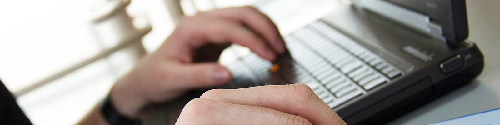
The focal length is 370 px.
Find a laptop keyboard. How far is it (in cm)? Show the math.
Location: (319, 66)
Edge pixels: (229, 66), (401, 72)
Size in the image = sqrt((401 - 229)**2 + (72 - 66)**2) = 172 px
True size ~ 17.5 cm
Distance from the camera = focal length * true size / size in the image = 370 * 17.5 / 172 = 37.6 cm
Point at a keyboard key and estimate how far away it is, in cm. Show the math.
Location: (345, 98)
Edge pixels: (328, 105), (361, 91)
Size in the image = sqrt((361 - 328)**2 + (105 - 91)**2) = 36 px
True size ~ 2.8 cm
Distance from the camera = focal length * true size / size in the image = 370 * 2.8 / 36 = 28.8 cm
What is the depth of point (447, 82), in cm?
29.7
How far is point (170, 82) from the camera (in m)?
0.515
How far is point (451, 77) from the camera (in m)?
0.295
